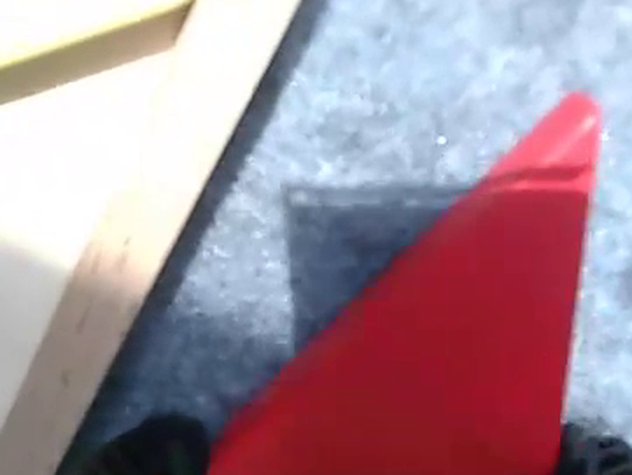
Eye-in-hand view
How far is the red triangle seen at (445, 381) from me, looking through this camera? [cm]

10.0

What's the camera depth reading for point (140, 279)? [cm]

9.5

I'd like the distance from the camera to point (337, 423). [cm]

10.3

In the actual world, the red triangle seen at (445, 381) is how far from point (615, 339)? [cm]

2.6

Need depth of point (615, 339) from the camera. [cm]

11.0

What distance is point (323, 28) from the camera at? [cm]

9.3

